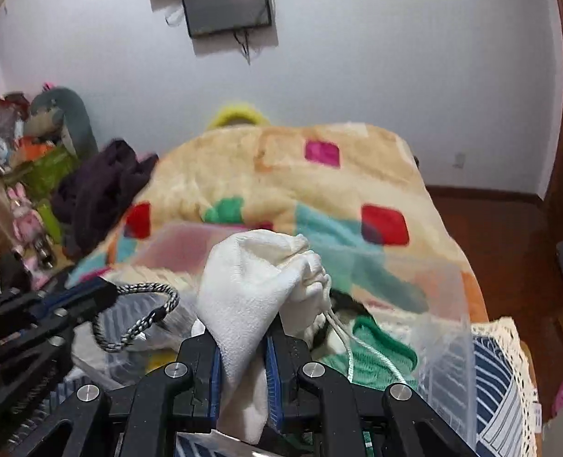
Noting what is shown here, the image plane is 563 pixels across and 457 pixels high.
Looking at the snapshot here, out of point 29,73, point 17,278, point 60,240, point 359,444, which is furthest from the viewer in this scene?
point 29,73

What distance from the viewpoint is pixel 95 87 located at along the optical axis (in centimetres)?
124.9

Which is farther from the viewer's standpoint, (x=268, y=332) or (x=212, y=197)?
(x=212, y=197)

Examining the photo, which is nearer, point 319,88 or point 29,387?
point 29,387

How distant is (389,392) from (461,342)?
15.7cm

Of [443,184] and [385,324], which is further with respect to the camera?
[443,184]

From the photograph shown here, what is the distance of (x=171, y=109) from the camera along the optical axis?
137.0 cm

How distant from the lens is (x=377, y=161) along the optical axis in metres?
0.663

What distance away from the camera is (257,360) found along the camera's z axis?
9.2 cm

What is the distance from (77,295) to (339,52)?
144.9 cm

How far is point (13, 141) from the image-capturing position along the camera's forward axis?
1081 mm

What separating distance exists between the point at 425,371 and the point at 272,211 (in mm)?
380

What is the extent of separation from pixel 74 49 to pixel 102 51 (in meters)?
0.222

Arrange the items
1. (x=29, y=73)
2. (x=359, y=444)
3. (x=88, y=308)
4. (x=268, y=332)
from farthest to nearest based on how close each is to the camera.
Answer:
(x=29, y=73) > (x=88, y=308) > (x=268, y=332) > (x=359, y=444)

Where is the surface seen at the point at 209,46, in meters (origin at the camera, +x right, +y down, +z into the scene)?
(-0.318, -0.914, 1.176)

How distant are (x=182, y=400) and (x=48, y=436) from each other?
0.039 meters

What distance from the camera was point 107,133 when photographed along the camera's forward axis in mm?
1428

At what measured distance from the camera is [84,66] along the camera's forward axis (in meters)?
1.164

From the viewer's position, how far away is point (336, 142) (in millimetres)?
695

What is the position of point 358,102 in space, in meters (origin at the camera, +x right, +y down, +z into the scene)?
(0.412, -0.649, 1.335)

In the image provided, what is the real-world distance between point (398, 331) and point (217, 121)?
4.596ft

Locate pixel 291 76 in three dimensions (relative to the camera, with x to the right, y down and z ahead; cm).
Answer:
(7.3, -75.5, 127.3)

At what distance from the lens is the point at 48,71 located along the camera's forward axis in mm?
1135
